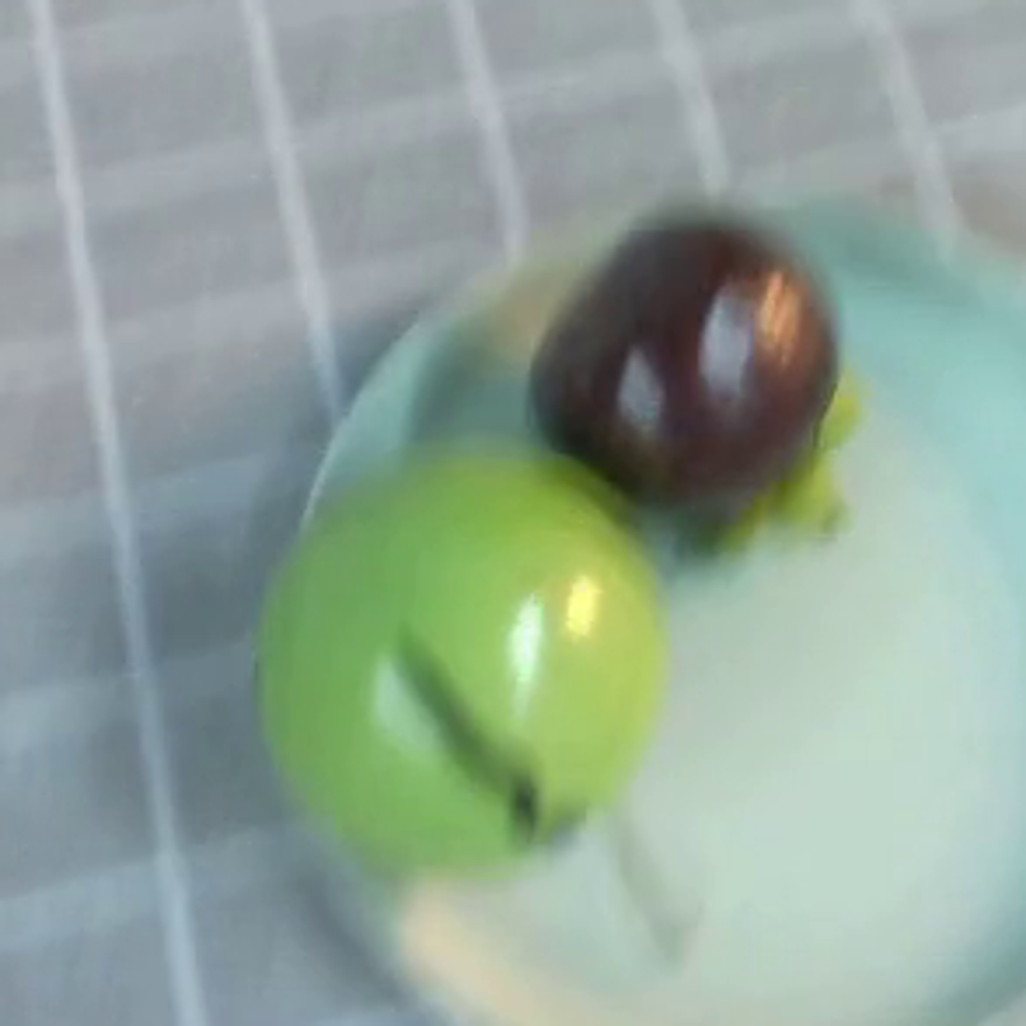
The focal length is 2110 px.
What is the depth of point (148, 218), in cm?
49.1
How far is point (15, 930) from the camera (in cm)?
41.9
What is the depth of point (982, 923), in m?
0.42
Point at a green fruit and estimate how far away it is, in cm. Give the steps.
Pixel: (462, 650)
Edge pixels: (462, 455), (462, 870)
Span in pixels = 870 − 455 = 415 px
Actual span ≈ 7.5 cm
Distance = focal length × actual span ÷ span in pixels = 2110 × 7.5 ÷ 415 = 38.1 cm
